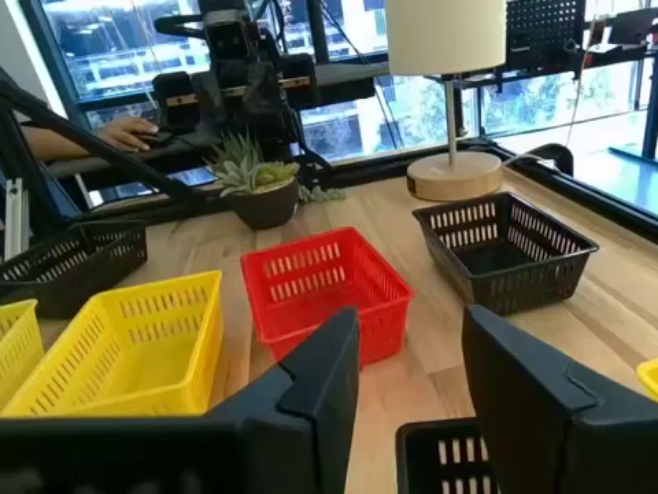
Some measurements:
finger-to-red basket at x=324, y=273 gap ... 34.3 cm
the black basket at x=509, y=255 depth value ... 46.7 cm
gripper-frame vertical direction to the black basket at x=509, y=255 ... down
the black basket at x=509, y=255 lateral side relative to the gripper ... right
